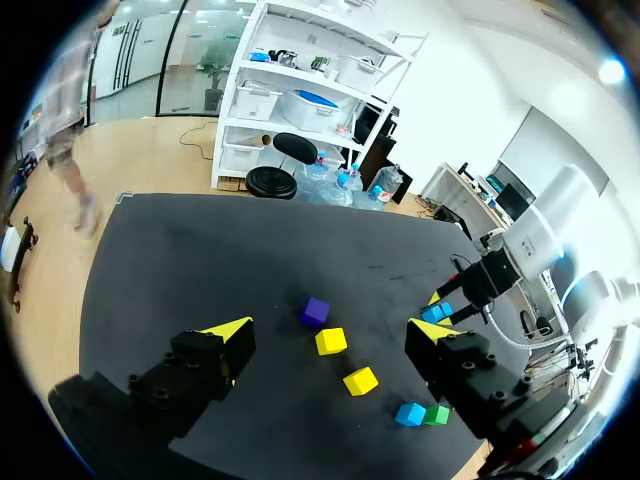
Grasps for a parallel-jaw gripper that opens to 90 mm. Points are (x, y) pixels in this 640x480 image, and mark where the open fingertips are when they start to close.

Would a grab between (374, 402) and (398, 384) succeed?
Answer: No

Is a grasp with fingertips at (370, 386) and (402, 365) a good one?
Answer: No

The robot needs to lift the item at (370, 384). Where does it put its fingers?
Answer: [[338, 392], [373, 371]]

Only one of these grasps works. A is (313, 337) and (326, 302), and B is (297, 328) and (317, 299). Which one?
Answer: B

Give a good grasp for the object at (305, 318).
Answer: [[295, 307], [327, 322]]

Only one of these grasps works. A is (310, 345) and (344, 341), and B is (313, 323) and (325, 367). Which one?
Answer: A

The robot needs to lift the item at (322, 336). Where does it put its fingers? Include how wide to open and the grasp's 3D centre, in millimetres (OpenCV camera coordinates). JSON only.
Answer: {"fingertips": [[329, 324], [342, 360]], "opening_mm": 58, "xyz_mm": [9, 138, 275]}

